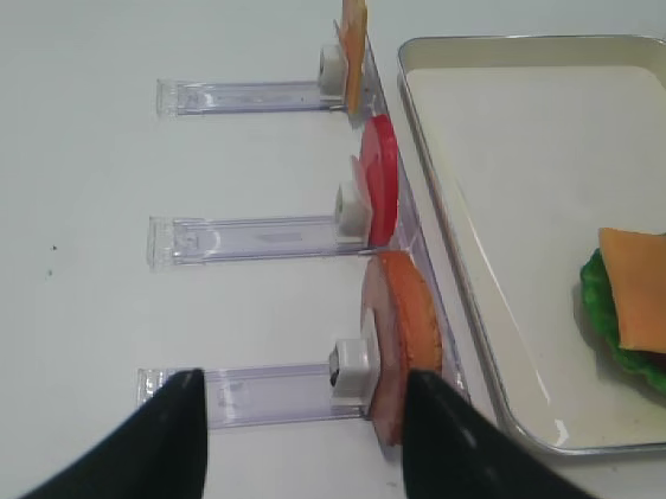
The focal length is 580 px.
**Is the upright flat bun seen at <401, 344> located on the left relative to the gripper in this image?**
No

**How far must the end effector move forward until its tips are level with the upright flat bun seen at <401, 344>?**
12.7 cm

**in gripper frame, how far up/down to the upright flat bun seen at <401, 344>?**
Down: 6.2 cm

